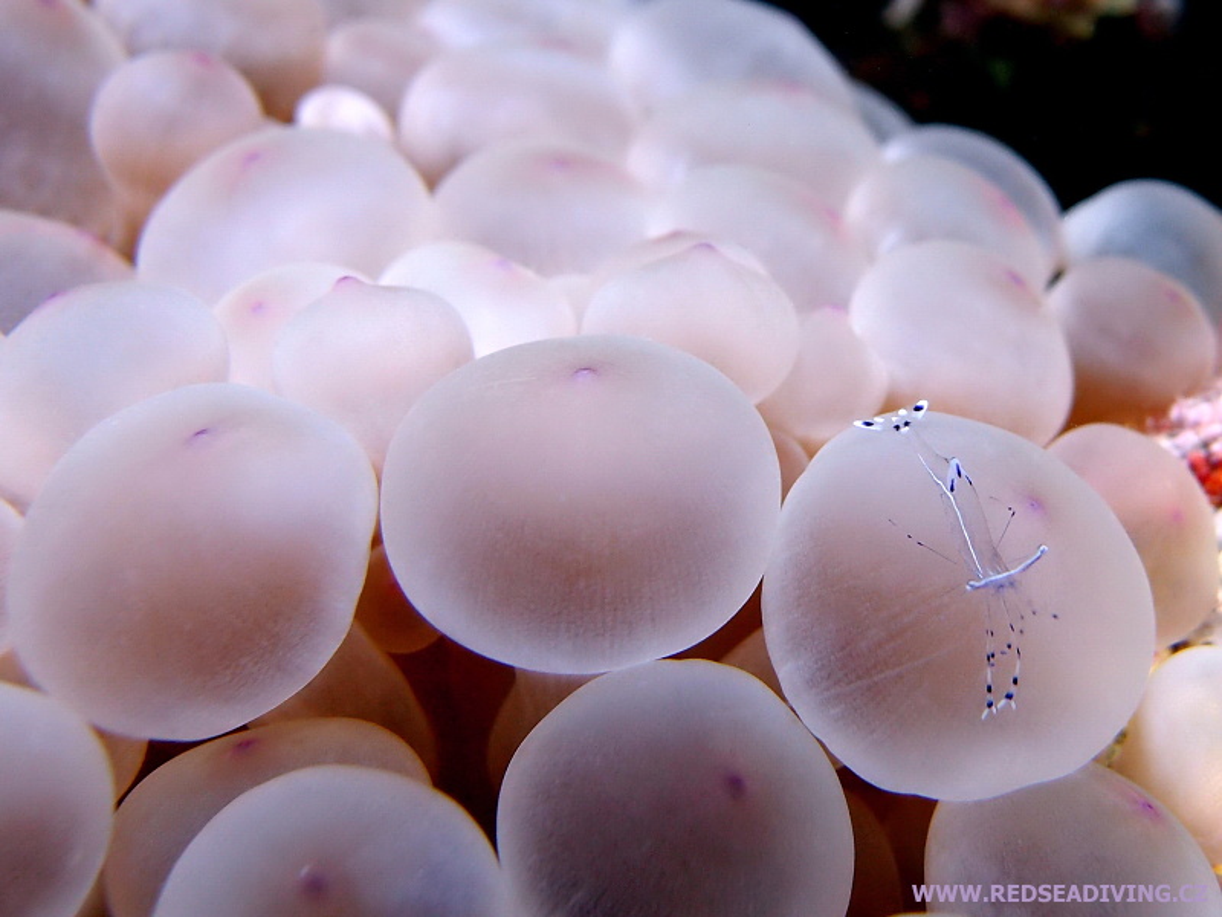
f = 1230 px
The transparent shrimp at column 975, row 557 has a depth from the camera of 3.0 in.
